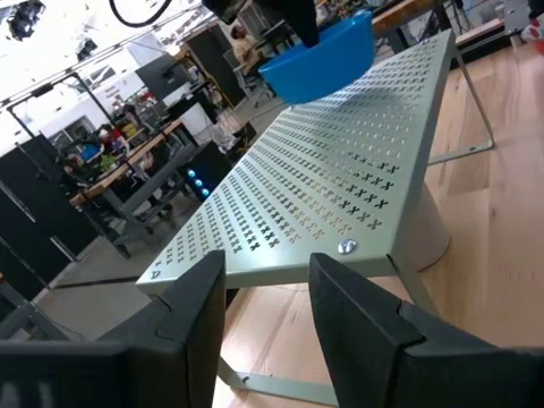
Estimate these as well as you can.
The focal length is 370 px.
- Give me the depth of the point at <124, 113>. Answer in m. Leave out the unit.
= 3.67
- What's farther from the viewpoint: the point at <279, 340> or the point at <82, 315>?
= point at <82, 315>
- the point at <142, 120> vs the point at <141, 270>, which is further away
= point at <142, 120>
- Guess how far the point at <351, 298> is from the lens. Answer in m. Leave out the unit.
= 0.08
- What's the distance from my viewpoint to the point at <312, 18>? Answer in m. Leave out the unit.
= 0.41
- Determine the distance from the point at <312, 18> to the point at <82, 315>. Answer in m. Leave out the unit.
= 3.41
